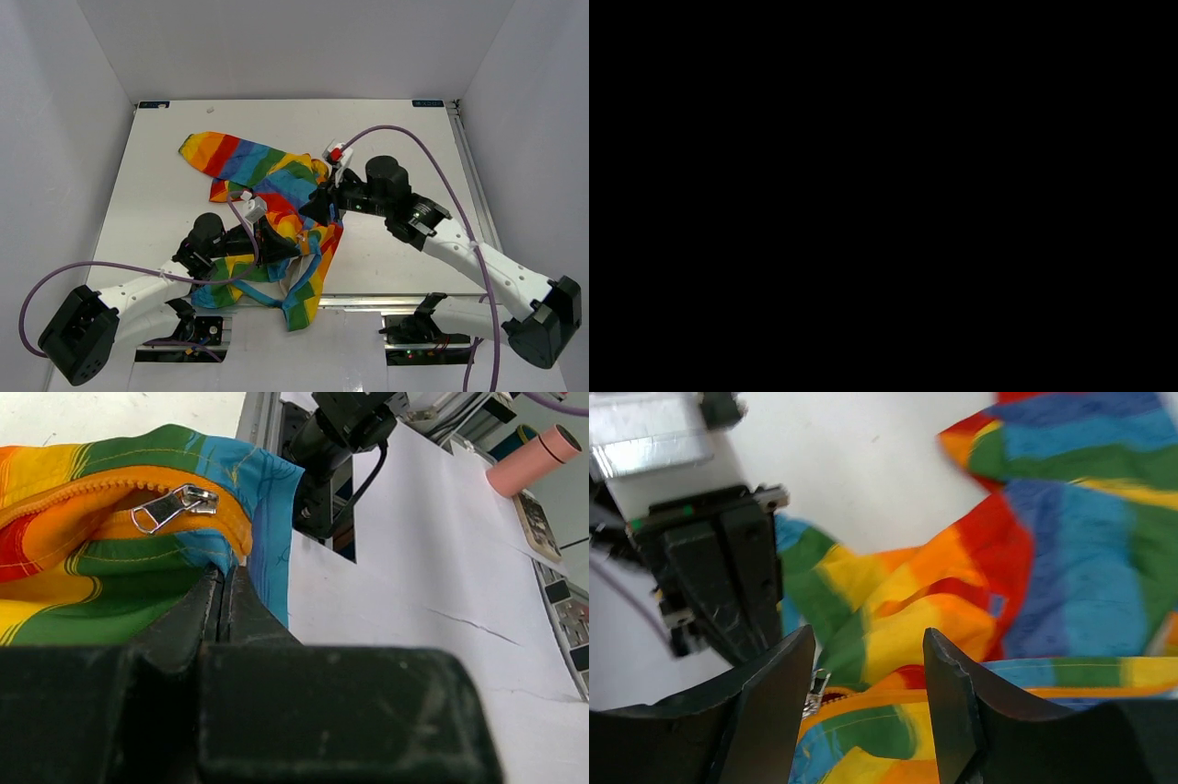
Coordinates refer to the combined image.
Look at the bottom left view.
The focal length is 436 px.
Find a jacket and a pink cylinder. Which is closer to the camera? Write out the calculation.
Jacket: at (31, 579), depth ≈ 17.5 cm
Pink cylinder: at (534, 458), depth ≈ 73.7 cm
Compare the depths: 17.5 < 73.7
Answer: jacket
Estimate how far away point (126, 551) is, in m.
0.149
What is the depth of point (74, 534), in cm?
16.1
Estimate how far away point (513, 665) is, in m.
0.524
